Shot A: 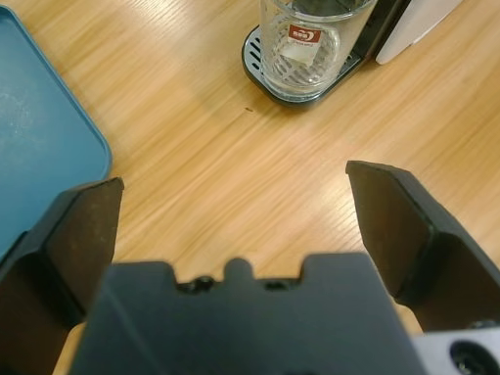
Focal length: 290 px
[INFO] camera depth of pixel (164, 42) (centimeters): 28.4
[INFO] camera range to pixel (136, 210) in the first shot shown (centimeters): 24.7
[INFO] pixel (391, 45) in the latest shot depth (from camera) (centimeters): 24.2
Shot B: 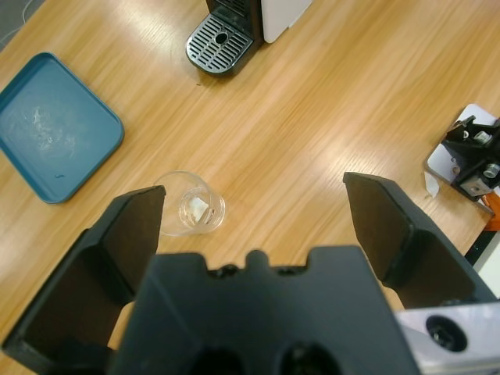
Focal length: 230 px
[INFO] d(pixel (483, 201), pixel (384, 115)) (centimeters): 16.3
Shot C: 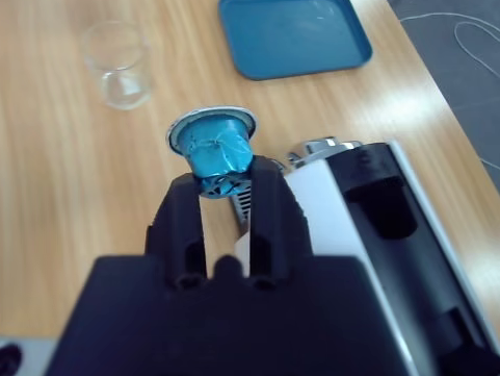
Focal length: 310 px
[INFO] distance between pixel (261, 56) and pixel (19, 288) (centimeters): 44.4
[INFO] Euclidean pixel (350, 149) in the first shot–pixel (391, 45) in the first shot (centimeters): 8.6
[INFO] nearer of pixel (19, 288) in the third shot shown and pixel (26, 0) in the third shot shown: pixel (19, 288) in the third shot shown
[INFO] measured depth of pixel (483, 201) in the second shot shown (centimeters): 28.3
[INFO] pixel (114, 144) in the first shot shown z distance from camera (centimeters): 26.0
